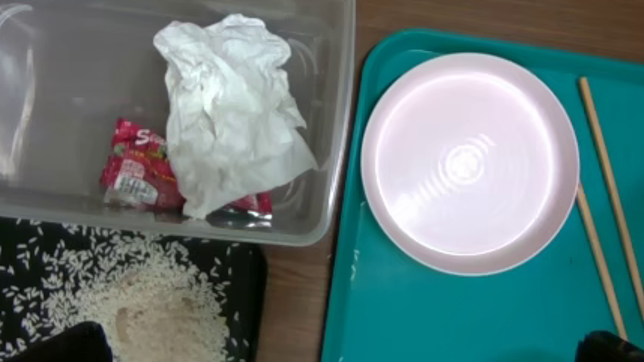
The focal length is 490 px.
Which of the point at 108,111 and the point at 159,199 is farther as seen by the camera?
the point at 108,111

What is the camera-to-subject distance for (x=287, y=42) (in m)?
0.420

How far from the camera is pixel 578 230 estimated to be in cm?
42.0

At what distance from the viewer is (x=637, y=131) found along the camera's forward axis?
425mm

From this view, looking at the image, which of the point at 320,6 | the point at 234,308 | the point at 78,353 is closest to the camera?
the point at 78,353

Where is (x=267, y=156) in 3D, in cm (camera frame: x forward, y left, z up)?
(38.5, 4.2, 1.9)

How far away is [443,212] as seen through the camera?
0.416 meters

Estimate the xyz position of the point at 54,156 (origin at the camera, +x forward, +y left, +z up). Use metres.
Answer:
(0.413, 0.221, 0.020)

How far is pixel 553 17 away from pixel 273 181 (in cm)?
29.4

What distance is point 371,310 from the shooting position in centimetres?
41.4

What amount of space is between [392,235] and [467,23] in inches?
7.97

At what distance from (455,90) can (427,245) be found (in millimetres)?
136

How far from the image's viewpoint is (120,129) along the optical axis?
37.6 centimetres

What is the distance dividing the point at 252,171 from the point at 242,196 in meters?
0.020

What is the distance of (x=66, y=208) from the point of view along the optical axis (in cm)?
37.6

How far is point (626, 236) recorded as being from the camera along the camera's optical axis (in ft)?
1.365

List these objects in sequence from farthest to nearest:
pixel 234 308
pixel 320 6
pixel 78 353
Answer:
pixel 234 308, pixel 320 6, pixel 78 353

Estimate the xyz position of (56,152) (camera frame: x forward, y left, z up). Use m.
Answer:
(0.414, 0.220, 0.024)

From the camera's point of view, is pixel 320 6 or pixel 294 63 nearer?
pixel 320 6

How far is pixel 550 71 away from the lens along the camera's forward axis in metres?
0.427

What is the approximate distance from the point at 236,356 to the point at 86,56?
0.281 meters

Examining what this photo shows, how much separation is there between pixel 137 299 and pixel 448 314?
260mm

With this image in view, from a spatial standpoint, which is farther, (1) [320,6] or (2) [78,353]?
(1) [320,6]
